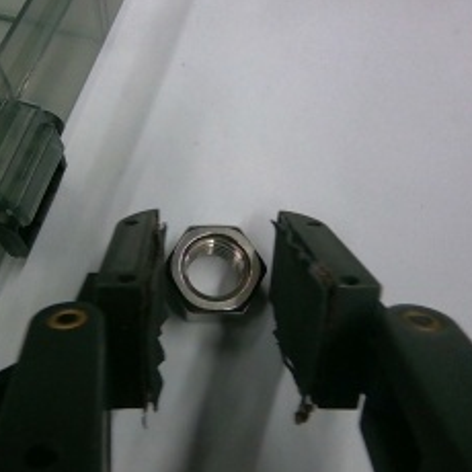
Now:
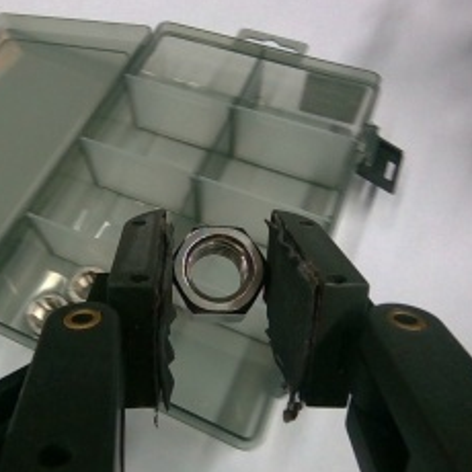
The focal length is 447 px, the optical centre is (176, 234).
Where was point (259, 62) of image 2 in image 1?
out of view
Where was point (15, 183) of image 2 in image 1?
out of view
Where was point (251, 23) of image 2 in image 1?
out of view
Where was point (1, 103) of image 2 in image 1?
out of view
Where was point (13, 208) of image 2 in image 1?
out of view
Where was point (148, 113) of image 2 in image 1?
out of view
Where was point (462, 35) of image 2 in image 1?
out of view
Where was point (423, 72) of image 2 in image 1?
out of view
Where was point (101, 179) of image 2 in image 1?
out of view
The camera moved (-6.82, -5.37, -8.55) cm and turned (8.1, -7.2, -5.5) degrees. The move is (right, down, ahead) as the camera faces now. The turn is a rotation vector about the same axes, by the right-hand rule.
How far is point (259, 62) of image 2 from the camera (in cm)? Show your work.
In image 1: out of view, so can't triangulate
Depth ~ 25.1 cm
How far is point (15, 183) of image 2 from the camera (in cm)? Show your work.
In image 1: out of view, so can't triangulate
Depth ~ 26.0 cm
